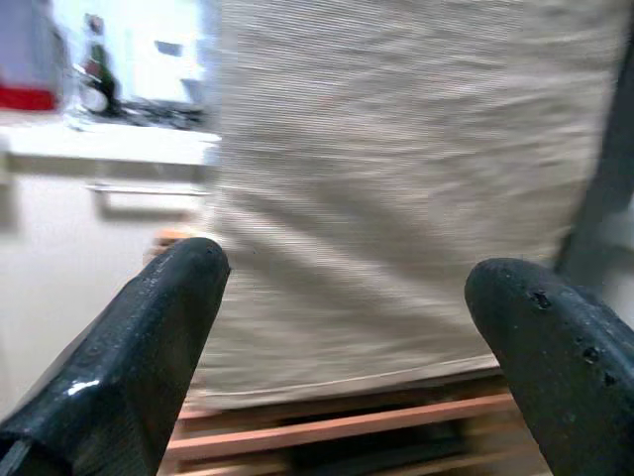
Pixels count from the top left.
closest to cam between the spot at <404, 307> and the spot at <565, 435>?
The spot at <565, 435>
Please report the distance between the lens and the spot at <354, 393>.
0.367 m
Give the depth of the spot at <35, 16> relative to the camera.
0.845 m
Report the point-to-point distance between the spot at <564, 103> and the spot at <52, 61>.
0.996 m
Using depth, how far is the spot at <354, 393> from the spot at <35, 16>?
0.987 m
